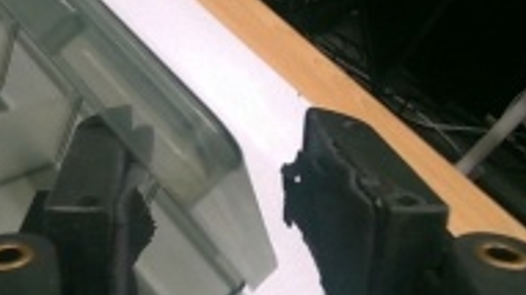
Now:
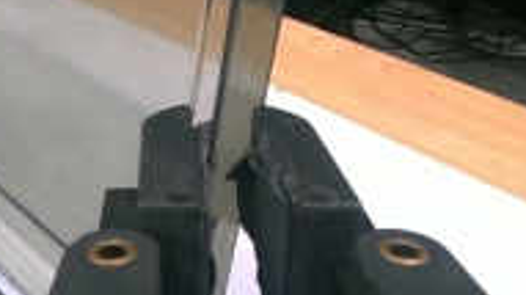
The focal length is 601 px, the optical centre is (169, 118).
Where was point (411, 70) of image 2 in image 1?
[383, 111]
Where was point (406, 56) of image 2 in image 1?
hidden
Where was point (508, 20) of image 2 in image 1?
[416, 89]
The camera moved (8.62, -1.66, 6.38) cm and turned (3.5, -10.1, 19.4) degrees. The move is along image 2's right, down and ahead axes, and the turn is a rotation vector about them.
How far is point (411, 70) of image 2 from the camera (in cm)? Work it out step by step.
Match in image 1: (383, 111)
Lens distortion: small
Without the rotation = (383, 111) rotated by (-3.5, 10.1, -19.4) degrees = (499, 53)
Parallax in x = 499 - 411 = 88 px
Pixels from centre = 499 - 169 = 330 px
Depth = (focal length * move right - pixels from centre * move ahead) / parallax = (601 * 8.62 - 330 * 6.38) / 88 = (5180.62 - 2105.4) / 88 = 3075.22 / 88 = 34.9 cm
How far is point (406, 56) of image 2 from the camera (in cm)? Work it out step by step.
Match in image 1: hidden, so can't triangulate
Depth ~ 158.6 cm
